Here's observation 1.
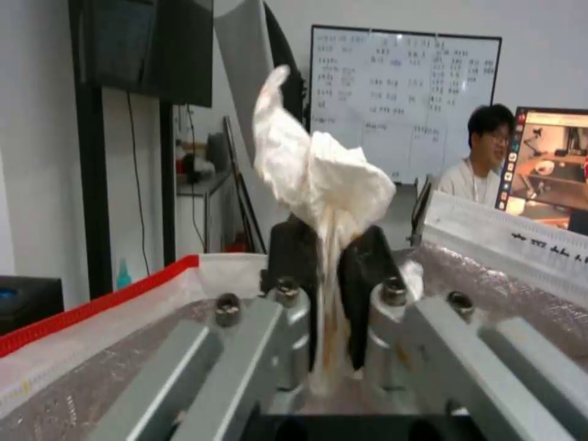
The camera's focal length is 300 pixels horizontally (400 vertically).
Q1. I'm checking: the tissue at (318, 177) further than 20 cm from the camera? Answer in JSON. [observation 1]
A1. {"result": false}

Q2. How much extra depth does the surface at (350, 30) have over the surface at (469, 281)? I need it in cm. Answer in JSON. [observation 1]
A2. {"result_cm": 223.3}

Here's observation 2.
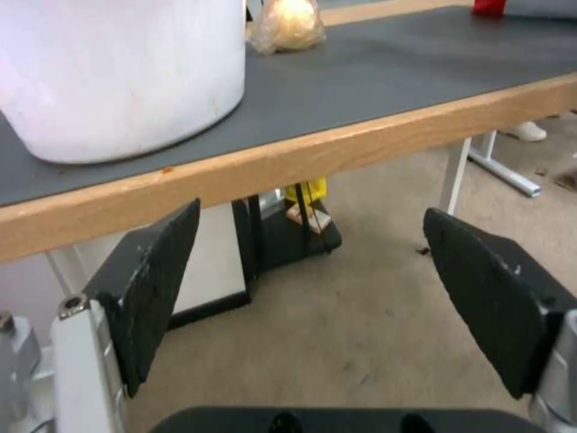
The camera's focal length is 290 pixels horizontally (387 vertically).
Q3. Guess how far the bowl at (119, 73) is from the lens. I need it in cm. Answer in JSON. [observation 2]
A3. {"result_cm": 18.1}

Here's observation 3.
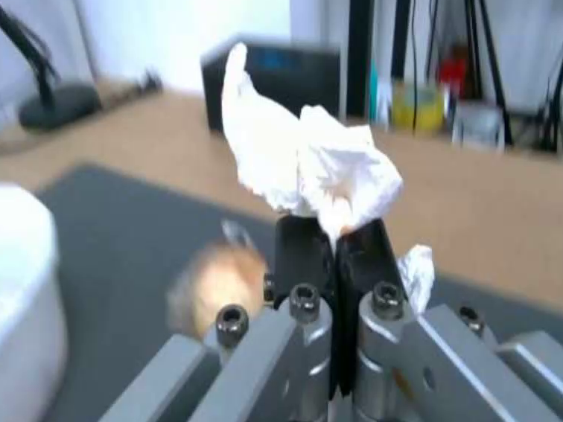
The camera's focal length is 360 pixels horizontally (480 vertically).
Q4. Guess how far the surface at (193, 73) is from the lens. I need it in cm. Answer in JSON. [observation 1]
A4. {"result_cm": 110.6}

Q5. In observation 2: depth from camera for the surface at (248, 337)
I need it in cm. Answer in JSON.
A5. {"result_cm": 106.2}

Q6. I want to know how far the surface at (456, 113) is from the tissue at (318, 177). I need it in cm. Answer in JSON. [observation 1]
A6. {"result_cm": 300.4}

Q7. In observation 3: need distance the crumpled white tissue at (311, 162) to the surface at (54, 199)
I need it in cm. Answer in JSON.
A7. {"result_cm": 50.9}

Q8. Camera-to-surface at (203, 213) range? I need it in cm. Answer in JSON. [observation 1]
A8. {"result_cm": 175.0}

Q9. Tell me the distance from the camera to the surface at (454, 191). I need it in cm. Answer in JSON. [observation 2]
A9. {"result_cm": 111.9}

